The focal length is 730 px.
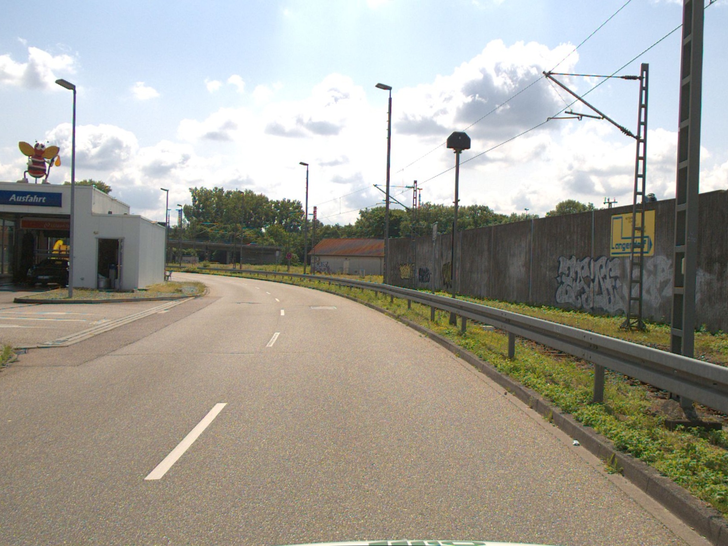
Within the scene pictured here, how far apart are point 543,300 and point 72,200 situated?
20394 millimetres

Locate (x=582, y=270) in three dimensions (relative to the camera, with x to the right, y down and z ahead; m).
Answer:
(9.09, -0.12, 30.27)

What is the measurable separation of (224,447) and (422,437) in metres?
1.77

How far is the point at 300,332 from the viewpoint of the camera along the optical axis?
57.2 ft

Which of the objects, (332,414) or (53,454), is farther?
(332,414)

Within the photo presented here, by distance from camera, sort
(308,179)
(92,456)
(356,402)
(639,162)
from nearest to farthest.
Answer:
(92,456)
(356,402)
(639,162)
(308,179)

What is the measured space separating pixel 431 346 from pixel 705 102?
8.21 meters

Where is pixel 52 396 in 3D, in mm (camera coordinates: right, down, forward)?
(-3747, 1414, 8971)

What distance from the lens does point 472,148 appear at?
1955cm

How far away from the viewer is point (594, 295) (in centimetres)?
2921

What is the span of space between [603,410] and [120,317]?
1731 cm

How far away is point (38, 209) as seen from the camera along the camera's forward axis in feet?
109

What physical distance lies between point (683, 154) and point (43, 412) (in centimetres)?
715

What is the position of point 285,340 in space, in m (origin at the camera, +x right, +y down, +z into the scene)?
(-1.66, 1.35, 15.63)

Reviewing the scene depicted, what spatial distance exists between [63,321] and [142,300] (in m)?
10.2

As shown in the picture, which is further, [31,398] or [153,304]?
[153,304]

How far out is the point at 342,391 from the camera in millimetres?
9238

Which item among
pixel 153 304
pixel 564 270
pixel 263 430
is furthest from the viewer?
pixel 564 270

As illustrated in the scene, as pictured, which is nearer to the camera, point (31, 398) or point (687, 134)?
point (687, 134)

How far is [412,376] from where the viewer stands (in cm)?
1049

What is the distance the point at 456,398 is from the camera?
8.75 meters

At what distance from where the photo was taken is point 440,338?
601 inches

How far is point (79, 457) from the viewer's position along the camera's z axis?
238 inches
